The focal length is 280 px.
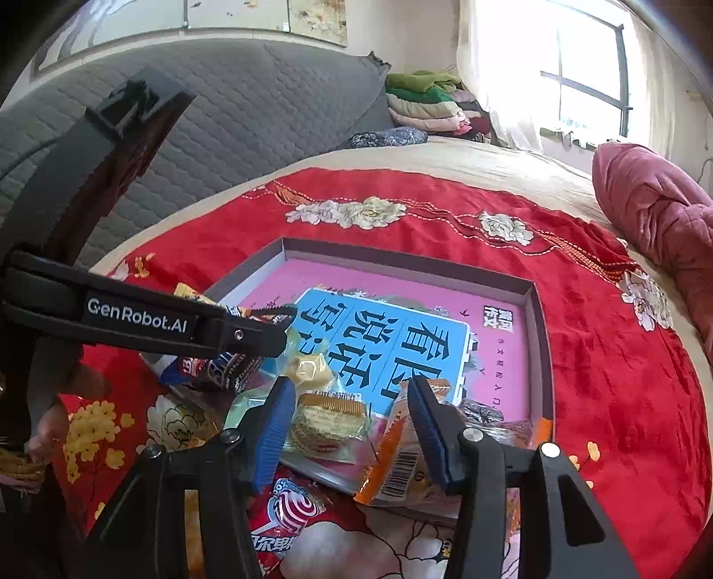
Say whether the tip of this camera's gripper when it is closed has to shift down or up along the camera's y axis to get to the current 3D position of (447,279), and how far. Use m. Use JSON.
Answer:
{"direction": "up", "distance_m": 0.070}

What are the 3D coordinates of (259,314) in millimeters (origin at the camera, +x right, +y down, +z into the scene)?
(-71, 2, 198)

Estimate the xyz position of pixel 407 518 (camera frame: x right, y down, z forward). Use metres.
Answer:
(0.031, 0.116, 0.119)

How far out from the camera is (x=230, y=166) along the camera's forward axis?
69.1 cm

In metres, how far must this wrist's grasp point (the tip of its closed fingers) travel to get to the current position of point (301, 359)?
0.057

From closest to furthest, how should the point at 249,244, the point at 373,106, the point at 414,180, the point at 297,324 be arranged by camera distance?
the point at 297,324 → the point at 249,244 → the point at 414,180 → the point at 373,106

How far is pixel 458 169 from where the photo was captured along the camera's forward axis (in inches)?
27.22

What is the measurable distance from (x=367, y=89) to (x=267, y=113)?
0.821 m

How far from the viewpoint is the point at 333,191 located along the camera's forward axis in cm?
53.0

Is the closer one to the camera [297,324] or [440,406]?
[440,406]

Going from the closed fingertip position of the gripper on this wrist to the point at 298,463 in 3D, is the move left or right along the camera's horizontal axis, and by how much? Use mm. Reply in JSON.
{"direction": "left", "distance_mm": 29}

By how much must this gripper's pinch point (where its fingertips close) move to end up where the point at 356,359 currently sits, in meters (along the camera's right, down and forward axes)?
(0.001, 0.001, 0.082)

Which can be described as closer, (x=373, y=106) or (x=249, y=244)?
(x=249, y=244)

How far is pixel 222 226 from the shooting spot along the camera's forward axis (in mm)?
443

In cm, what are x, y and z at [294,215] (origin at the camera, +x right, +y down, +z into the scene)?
(-10.2, -16.6, 44.7)

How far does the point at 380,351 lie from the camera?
21.7cm

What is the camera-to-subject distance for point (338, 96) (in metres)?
1.004

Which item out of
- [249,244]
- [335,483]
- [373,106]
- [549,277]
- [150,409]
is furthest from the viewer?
[373,106]

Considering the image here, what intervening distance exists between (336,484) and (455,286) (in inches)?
8.80

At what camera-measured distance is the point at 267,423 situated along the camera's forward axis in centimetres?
8.2

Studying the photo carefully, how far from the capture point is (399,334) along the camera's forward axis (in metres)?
0.230

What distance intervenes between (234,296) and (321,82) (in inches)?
46.68

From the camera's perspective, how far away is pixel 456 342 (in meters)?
0.220

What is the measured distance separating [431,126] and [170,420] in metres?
1.906

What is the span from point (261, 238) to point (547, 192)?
754 millimetres

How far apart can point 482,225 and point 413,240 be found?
0.129 m

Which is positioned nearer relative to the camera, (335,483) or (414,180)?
(335,483)
